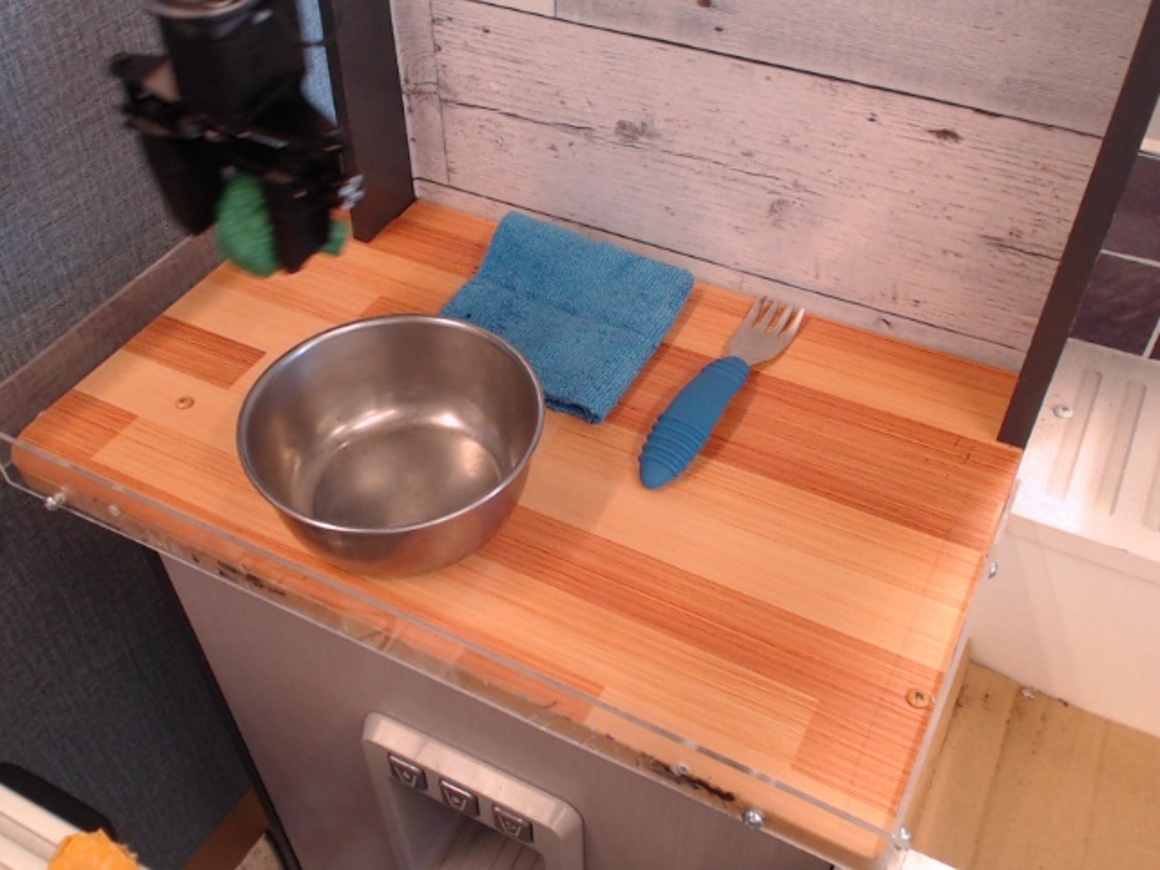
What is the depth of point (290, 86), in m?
0.410
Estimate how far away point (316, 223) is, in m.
0.441
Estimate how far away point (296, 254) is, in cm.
42.9
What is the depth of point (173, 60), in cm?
38.4
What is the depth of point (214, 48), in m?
0.370
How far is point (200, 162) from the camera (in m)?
0.440
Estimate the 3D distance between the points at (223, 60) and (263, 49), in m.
0.020
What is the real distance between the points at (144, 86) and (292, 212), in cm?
7.1
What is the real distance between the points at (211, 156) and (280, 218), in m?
0.039
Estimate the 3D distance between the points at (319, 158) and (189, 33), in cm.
6.1
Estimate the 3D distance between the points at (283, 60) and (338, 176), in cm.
4.7
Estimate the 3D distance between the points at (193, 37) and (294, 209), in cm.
6.7
